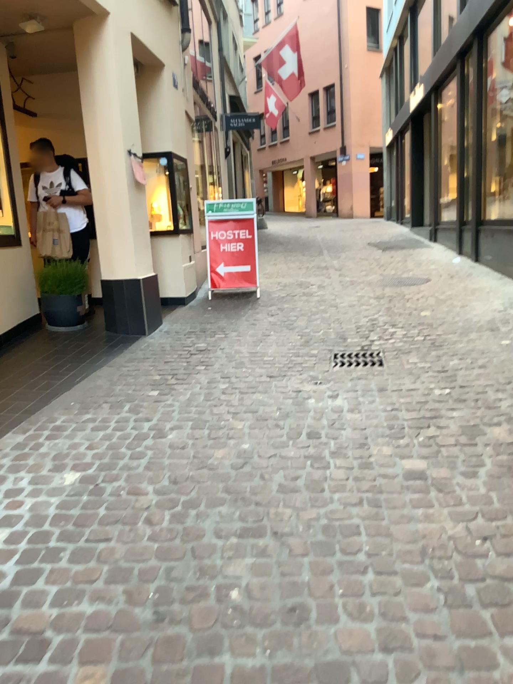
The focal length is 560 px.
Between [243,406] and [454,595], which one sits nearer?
[454,595]

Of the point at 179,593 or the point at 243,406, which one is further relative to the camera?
the point at 243,406

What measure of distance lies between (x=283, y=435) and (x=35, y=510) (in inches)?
49.0

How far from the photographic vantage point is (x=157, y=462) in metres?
2.71

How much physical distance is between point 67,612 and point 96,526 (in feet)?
1.53

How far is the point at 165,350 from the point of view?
183 inches

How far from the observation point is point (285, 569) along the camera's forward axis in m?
1.90

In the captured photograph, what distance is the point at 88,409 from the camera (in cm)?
343

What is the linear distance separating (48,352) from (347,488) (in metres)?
3.07

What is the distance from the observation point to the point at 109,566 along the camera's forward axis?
1.96 meters

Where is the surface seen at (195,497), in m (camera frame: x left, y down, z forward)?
(0.26, 0.69, 2.38)

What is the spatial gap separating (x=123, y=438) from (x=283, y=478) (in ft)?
3.17

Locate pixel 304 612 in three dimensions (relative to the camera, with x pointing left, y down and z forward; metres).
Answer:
(-0.15, 0.84, 1.71)

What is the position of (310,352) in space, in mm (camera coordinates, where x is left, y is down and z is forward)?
(-429, 143, 4418)

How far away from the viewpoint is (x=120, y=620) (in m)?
1.71

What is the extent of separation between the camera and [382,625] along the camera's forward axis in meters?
1.64

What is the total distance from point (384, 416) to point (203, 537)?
54.7 inches

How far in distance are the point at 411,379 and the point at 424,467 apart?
3.89 ft

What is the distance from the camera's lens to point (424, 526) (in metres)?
2.10

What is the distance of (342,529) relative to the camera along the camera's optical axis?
2.11 meters
